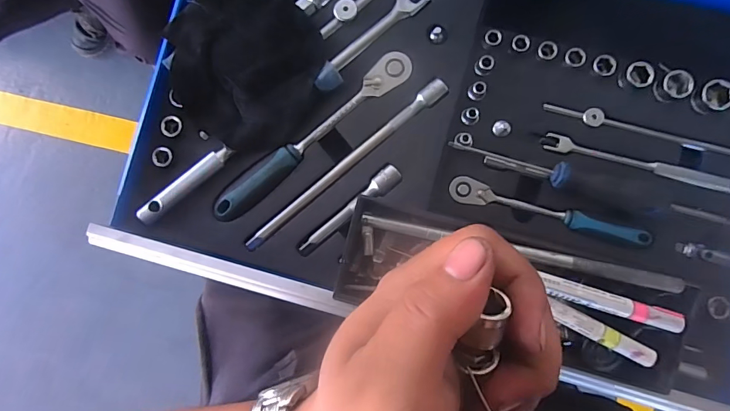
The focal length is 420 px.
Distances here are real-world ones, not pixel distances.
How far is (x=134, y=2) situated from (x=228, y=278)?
726 mm

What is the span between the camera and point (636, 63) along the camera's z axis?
1.316 ft

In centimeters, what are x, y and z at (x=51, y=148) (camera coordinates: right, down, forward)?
(-103.4, -18.9, 131.3)

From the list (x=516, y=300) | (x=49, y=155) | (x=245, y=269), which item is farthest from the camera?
(x=49, y=155)

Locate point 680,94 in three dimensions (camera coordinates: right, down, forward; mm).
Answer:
(290, -102, 405)

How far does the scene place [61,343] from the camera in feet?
4.30

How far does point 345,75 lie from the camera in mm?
408

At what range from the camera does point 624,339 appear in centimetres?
33.7

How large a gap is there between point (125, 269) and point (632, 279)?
143.1 centimetres

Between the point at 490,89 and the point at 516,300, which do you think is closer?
the point at 516,300

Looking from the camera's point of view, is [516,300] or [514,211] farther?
[514,211]

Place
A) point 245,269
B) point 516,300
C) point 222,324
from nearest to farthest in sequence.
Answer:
1. point 516,300
2. point 245,269
3. point 222,324

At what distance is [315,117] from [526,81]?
207 mm

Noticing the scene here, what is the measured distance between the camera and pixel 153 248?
378 millimetres

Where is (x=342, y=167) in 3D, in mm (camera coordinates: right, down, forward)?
(-23, -38, 411)

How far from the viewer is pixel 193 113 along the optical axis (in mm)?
405

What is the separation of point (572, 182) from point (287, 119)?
269 mm

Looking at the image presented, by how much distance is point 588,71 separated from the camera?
0.41m

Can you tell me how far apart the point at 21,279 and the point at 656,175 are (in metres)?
1.69

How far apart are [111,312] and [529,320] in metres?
1.52

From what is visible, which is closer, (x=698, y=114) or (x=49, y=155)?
(x=698, y=114)

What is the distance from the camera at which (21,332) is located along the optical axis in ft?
4.27

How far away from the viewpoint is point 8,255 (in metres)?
1.30
